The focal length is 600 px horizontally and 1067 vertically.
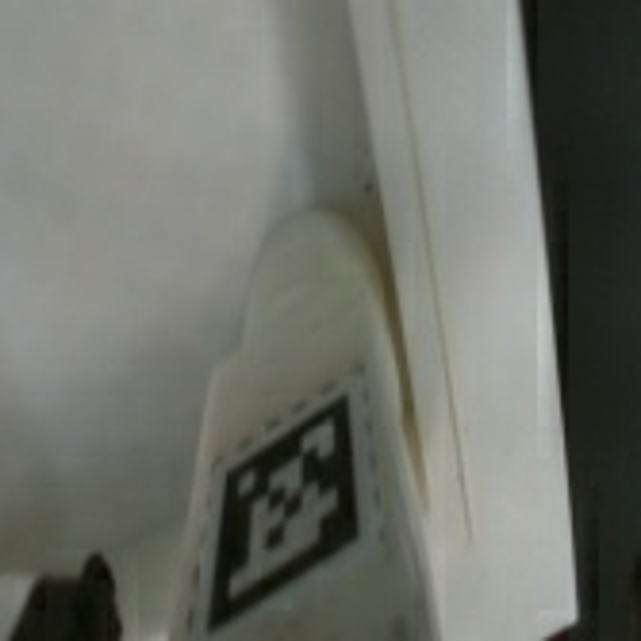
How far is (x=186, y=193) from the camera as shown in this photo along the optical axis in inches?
5.51

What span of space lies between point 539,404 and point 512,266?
1.9cm

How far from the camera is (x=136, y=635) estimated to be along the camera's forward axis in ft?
0.455

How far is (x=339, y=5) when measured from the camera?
0.433ft

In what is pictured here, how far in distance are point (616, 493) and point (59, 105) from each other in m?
0.149

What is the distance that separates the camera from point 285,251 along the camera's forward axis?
13.1 cm

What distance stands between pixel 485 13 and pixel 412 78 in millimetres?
14

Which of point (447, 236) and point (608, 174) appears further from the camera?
point (608, 174)

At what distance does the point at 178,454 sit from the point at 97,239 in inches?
1.42

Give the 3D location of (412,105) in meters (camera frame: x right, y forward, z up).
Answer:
(0.017, 0.110, 0.022)

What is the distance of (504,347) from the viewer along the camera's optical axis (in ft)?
0.398

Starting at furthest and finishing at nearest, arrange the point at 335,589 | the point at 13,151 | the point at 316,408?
the point at 13,151
the point at 316,408
the point at 335,589

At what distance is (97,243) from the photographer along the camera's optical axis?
14.2 centimetres

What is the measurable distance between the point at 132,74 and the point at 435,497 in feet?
0.275

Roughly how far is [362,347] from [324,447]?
0.045ft

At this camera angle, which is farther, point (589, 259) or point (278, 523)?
point (589, 259)

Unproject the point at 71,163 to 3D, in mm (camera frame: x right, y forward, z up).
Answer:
(-56, 138, 20)

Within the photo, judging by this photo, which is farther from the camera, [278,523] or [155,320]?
[155,320]

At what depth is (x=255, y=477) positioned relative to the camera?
91 mm

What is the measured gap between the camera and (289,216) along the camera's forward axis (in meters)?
0.142

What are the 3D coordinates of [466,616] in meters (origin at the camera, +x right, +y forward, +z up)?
(0.032, 0.135, -0.037)

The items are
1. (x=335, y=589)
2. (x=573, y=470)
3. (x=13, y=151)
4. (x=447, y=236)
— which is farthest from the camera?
(x=573, y=470)

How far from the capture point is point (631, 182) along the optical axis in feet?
0.471
